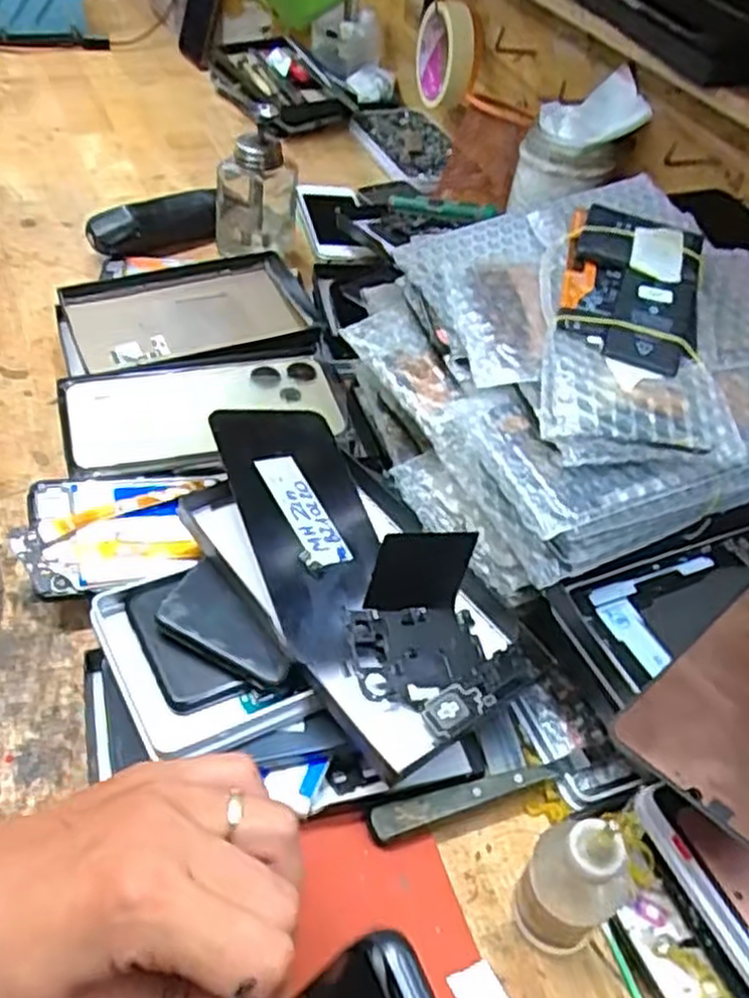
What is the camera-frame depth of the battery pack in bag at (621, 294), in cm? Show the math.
Edges: (630, 214), (630, 385)
Physical span across the view ≈ 8.2 cm
Span in the image = 385 - 214 = 171 px
Focal length ≈ 800 px
Distance from the camera = focal length · physical span / span in the image = 800 · 8.2 / 171 = 38.4 cm
